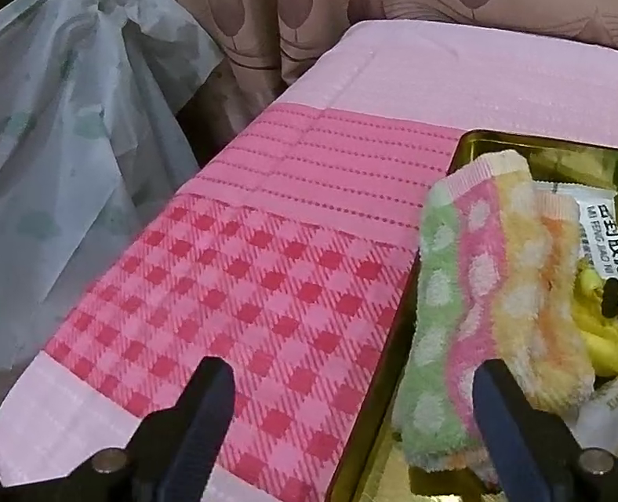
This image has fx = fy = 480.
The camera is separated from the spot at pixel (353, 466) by 7 inches.
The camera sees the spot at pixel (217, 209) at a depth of 14 inches.
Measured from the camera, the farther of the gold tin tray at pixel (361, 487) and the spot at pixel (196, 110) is the spot at pixel (196, 110).
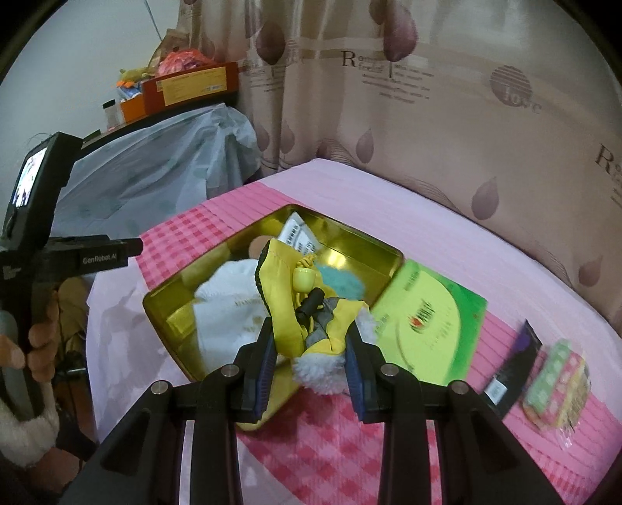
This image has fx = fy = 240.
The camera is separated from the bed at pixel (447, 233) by 15 inches.
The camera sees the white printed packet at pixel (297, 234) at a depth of 12 inches.
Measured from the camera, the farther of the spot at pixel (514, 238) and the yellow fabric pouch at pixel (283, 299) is the spot at pixel (514, 238).
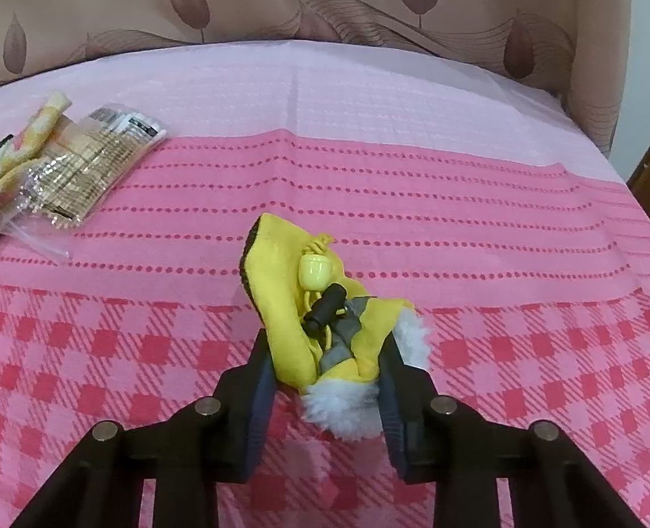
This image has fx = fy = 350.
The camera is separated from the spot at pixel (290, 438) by 5 inches.
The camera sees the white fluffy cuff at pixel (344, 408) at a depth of 4 inches.
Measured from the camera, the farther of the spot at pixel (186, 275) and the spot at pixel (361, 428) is the spot at pixel (186, 275).
